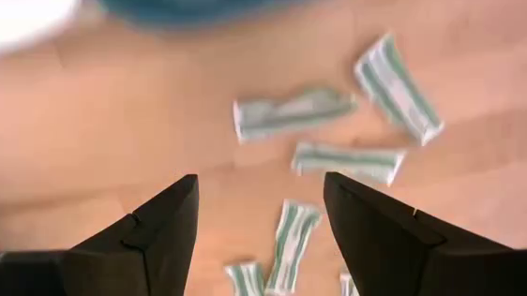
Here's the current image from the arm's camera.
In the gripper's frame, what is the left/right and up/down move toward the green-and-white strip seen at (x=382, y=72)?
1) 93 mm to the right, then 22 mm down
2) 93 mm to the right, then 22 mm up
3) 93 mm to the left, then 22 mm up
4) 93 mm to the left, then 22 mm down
2)
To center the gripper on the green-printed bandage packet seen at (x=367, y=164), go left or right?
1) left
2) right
2)
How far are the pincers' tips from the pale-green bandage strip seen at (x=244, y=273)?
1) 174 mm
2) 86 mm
1)
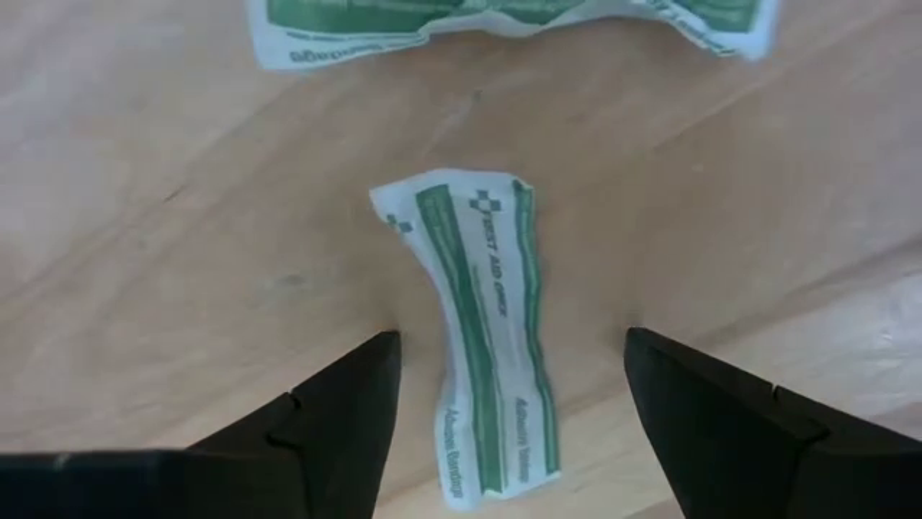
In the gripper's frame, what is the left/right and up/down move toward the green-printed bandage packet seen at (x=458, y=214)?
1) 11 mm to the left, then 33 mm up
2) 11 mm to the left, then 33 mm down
1)
